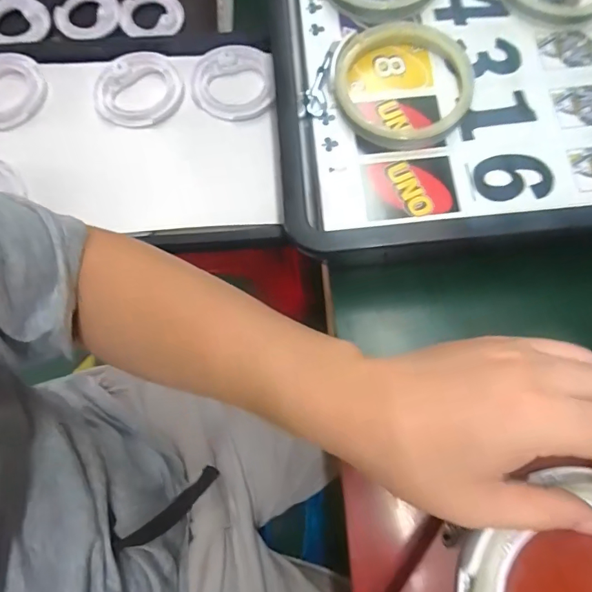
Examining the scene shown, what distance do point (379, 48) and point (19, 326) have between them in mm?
377

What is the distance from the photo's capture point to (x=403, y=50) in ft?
1.375

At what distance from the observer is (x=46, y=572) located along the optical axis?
30.7 centimetres

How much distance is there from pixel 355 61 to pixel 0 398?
398mm

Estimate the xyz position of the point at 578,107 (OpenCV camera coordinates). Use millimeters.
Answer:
(264, -174, 372)

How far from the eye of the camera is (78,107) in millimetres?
736

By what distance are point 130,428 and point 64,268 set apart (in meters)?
0.240

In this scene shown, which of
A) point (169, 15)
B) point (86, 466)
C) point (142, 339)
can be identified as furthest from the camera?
point (169, 15)

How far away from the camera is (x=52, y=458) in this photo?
356 mm

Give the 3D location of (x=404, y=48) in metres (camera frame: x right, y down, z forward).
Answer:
(0.110, -0.237, 0.419)

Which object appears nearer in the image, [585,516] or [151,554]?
[585,516]

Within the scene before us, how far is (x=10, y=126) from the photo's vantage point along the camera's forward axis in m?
0.744

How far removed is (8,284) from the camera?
0.856 feet

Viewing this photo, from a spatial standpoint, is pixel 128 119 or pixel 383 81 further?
pixel 128 119

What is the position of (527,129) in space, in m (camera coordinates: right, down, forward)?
(0.216, -0.153, 0.376)

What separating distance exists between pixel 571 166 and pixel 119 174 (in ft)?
2.333

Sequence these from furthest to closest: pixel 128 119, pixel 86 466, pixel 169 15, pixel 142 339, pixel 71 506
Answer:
pixel 169 15 > pixel 128 119 > pixel 86 466 > pixel 71 506 > pixel 142 339

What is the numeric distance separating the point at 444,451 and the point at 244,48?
2.420 ft

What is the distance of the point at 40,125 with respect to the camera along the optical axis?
29.24 inches

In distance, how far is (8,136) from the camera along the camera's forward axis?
749 mm

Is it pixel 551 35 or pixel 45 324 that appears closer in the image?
pixel 45 324

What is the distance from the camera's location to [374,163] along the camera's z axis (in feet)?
1.274

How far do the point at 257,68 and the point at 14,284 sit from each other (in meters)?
0.603
